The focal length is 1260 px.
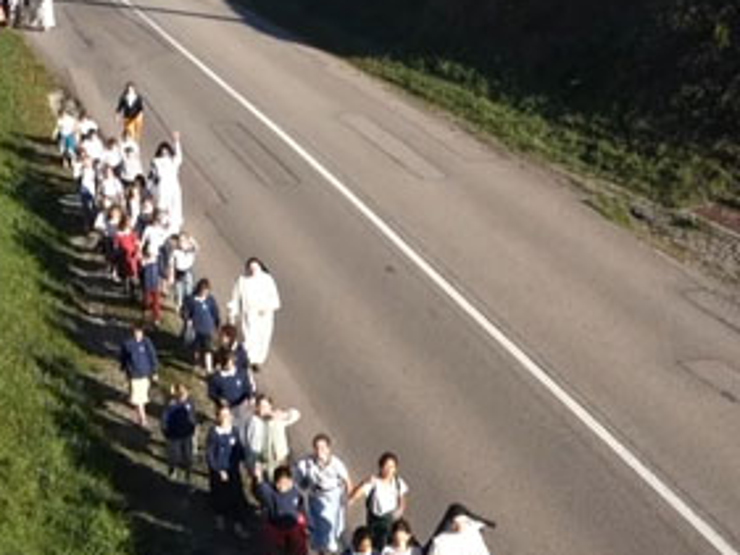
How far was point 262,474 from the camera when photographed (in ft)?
40.2

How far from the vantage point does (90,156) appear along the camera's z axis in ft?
63.5

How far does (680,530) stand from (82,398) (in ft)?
22.0

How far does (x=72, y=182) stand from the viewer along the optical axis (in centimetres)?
2211

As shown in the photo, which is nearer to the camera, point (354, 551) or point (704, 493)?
point (354, 551)

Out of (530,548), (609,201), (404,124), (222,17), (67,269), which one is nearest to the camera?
(530,548)

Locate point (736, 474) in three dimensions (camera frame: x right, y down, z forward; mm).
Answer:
(3820, 2064, 13379)

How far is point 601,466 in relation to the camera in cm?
1348

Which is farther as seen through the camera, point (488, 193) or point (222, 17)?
point (222, 17)

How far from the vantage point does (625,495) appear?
42.4ft

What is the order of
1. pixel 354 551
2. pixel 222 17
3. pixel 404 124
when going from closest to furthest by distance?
pixel 354 551 → pixel 404 124 → pixel 222 17

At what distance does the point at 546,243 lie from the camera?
788 inches

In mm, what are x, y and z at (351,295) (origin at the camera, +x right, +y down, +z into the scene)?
(-265, 260, 17808)

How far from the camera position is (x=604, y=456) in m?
13.7

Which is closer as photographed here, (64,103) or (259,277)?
(259,277)

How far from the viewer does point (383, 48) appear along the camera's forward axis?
3295 cm

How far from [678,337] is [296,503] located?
726 cm

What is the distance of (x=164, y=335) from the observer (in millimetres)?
16487

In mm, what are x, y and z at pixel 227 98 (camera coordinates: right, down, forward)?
(-3168, -3986, 27845)

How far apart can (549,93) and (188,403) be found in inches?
660

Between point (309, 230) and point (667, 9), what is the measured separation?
11389mm

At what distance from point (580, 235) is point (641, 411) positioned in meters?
6.11

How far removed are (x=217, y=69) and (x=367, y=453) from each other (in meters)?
18.5
